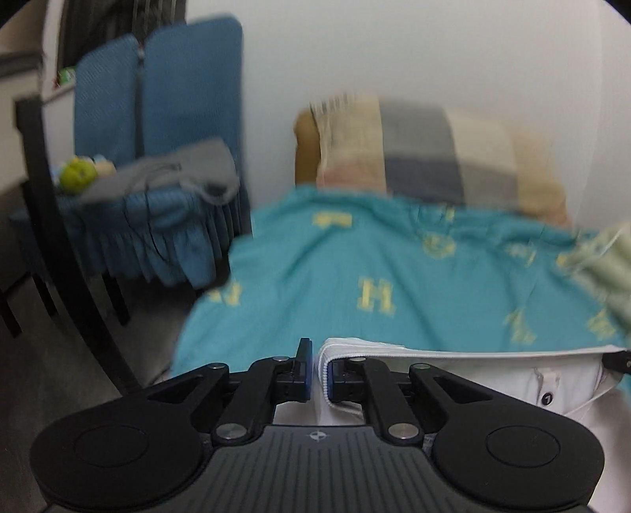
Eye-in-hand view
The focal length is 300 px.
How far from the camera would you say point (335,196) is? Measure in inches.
I'd estimate 17.1 in.
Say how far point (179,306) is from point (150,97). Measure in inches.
I get 27.3 in.
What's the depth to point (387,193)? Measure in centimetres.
I'd say 50.0 cm.
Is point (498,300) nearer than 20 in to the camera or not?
yes
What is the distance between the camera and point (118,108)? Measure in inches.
26.8 in or so.
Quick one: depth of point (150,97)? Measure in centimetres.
Roughly 71.5 cm.
